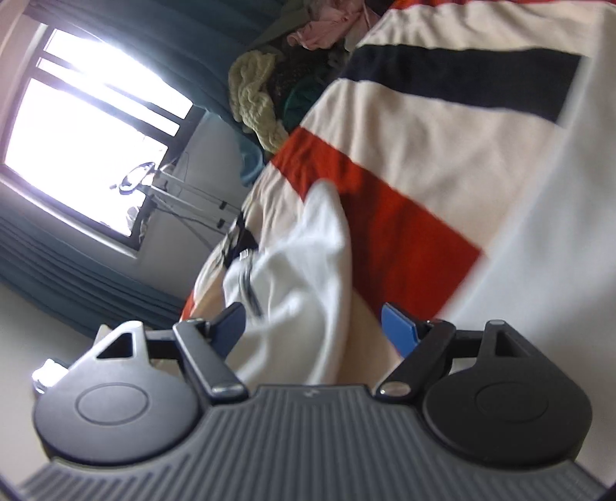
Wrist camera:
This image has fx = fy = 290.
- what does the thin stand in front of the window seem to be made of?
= looks like metal
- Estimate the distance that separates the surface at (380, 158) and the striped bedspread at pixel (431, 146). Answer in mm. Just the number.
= 64
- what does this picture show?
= a gripper's view of a bed with rumpled fabric on it, next to a bright curtained window.
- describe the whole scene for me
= the view is tilted and shows a bed with a striped cover and some pale crumpled fabric lying on it. a bright window with dark bluish curtains is on the left, and a pile of assorted cloth sits near the top. the dark jaws of a gripper with blue pads are at the bottom.
